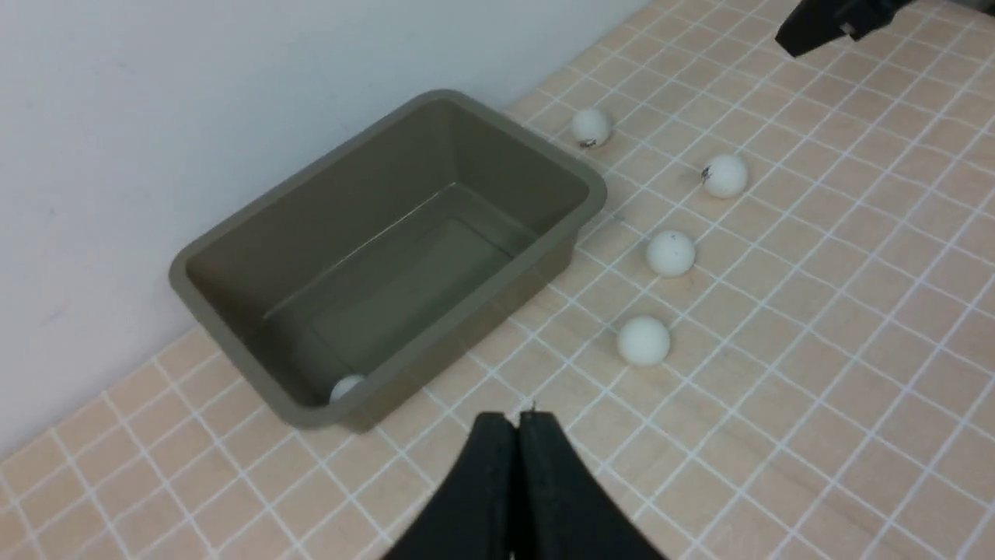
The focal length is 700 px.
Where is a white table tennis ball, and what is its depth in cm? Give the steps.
Location: (644, 337)
Edge pixels: (616, 341), (670, 341)
Size in pixels = 670 - 616 = 54 px
Actual size ~ 4.0 cm
Depth = focal length * actual size / size in pixels = 700 * 4.0 / 54 = 51.9 cm
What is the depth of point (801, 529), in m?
0.46
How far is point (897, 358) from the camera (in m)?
0.53
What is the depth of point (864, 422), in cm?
50.5
